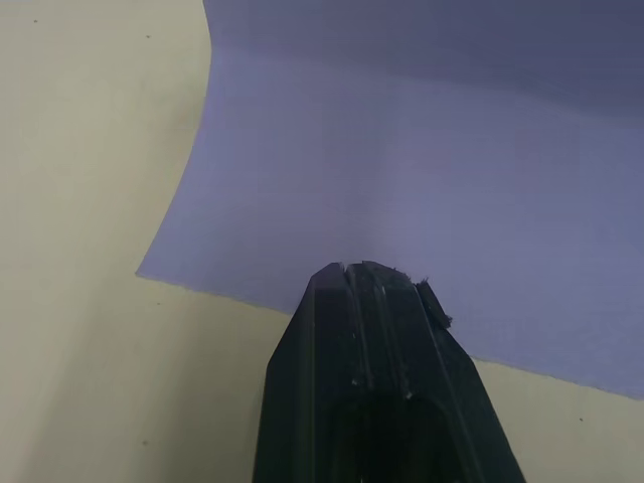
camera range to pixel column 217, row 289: 10.0 centimetres
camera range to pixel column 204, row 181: 10.8 centimetres
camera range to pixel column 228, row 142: 11.1 centimetres
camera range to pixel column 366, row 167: 10.8 centimetres
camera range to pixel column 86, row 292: 10.2 centimetres
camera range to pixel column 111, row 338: 9.6 centimetres
